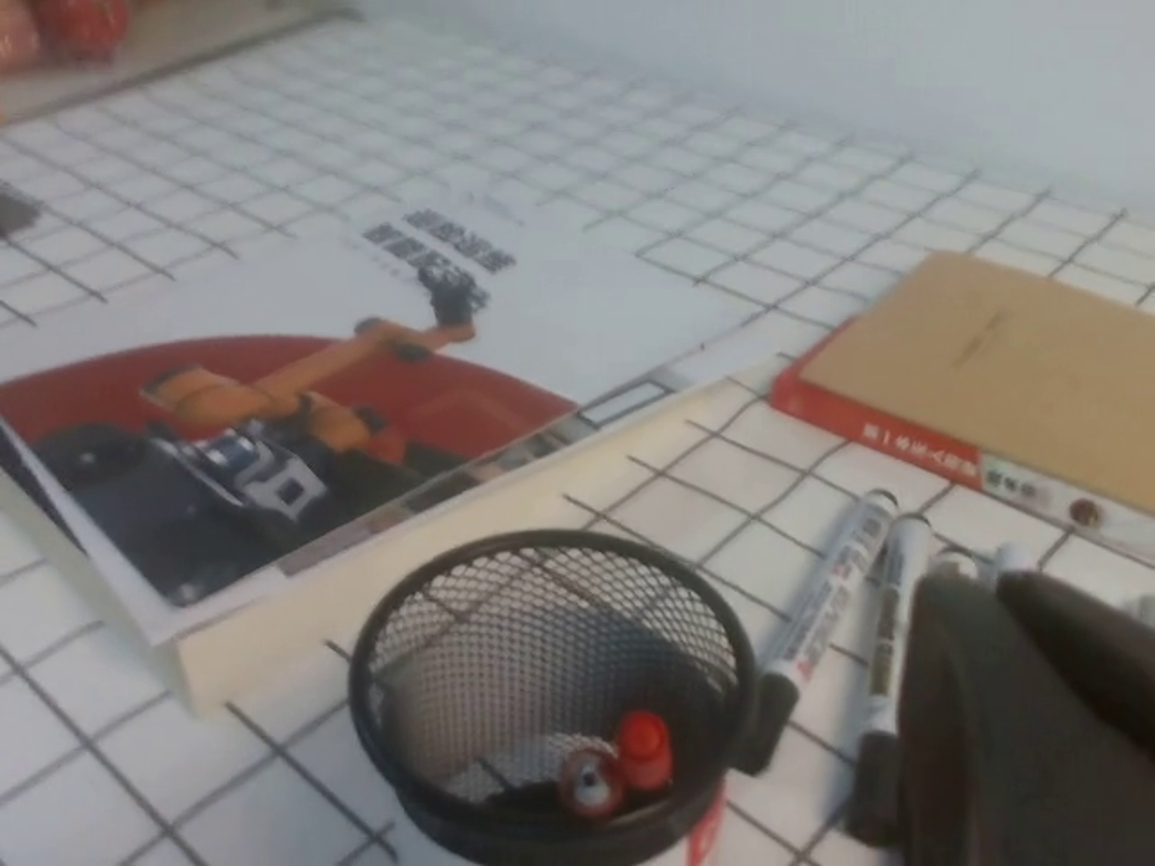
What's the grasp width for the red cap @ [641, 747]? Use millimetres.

13 mm

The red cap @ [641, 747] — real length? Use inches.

0.7 in

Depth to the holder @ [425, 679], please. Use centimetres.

27.1 cm

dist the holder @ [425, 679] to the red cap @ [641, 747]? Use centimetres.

5.6 cm

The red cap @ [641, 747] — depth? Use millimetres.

256 mm

